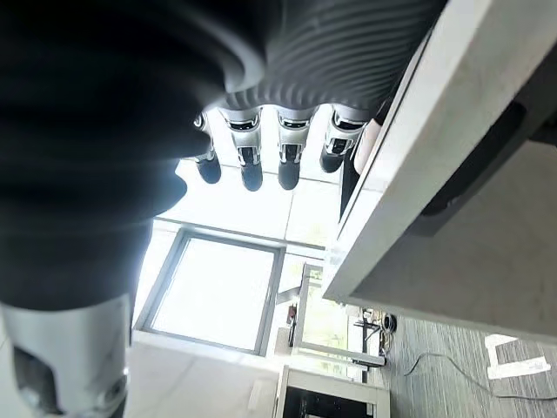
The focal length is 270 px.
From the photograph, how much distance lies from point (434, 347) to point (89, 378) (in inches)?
70.20

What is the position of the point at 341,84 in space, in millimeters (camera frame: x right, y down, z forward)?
(22, -41, 78)

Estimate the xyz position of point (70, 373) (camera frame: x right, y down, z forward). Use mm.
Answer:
(-43, 33, 62)

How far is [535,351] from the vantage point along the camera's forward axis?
35.46 inches

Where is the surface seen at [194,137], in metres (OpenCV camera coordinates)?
(-0.019, -0.024, 0.073)

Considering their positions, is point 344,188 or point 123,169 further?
point 344,188

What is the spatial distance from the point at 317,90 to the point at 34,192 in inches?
2.88

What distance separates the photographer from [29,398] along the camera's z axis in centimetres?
6.3

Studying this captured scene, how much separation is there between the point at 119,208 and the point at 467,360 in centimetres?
158.7

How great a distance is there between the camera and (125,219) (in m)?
0.06

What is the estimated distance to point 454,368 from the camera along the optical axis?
1.28 m

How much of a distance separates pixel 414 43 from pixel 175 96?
0.194 ft

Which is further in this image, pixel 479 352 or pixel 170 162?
pixel 479 352

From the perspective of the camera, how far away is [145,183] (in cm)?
6.6

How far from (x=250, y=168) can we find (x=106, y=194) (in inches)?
3.98

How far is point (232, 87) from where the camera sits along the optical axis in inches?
2.95

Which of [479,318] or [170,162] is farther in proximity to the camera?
[479,318]

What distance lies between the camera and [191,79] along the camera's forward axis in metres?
0.06

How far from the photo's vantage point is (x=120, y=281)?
0.06 meters

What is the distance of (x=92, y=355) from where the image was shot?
2.47 inches

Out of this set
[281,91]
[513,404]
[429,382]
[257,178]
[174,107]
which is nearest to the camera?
[174,107]

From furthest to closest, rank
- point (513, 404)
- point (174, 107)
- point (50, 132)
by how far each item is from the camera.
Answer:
point (513, 404) > point (174, 107) > point (50, 132)

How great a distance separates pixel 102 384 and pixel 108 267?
0.03 m
